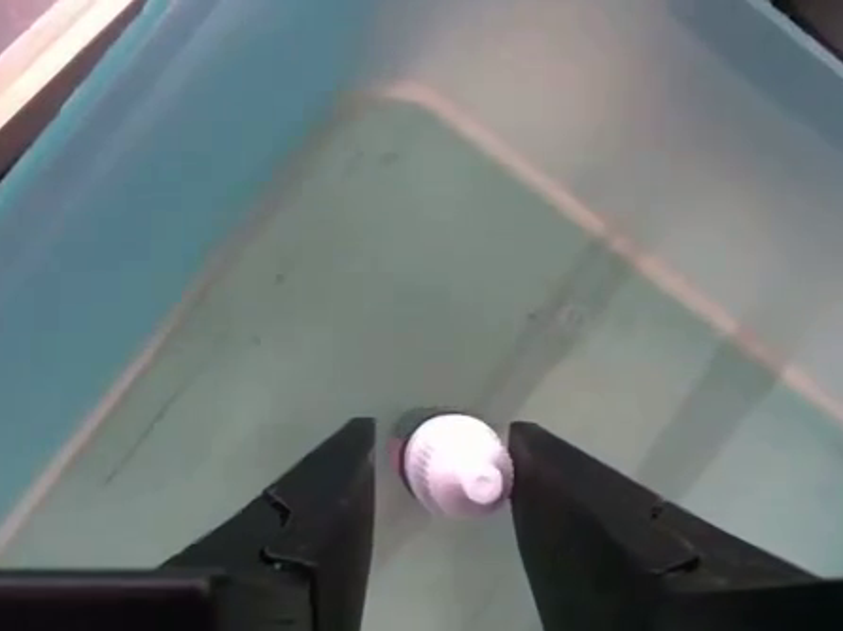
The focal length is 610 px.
Q: Moving sideways at a steady speed, the teal bin @ (169,305) would exit the picture slowest by heading which way, left or right?
A: Right
Q: Suppose a robot must pull the teal bin @ (169,305), not push it, so it lines up with the image centre. Which side of the teal bin @ (169,305) should the gripper hold, right or left?
A: Right
